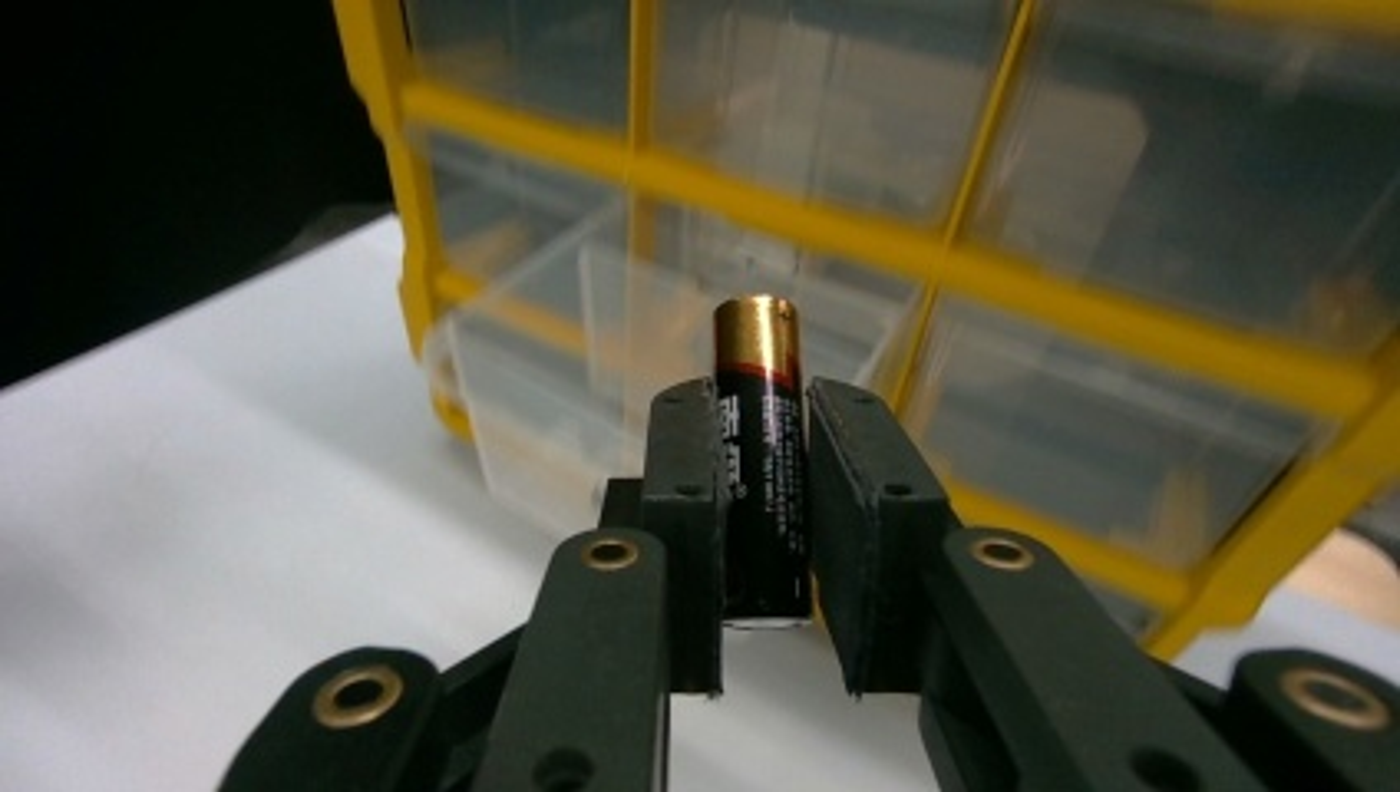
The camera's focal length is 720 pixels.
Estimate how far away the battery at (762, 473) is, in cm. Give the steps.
Actual size ≈ 4.2 cm
Edge pixels: (755, 295), (769, 621)
Size in the image = √((769 - 755)² + (621 - 295)²) = 326 px
Depth = focal length × actual size / size in the image = 720 × 4.2 / 326 = 9.3 cm
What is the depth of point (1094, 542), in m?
0.267
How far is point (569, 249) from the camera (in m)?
0.257
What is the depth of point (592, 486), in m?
0.225
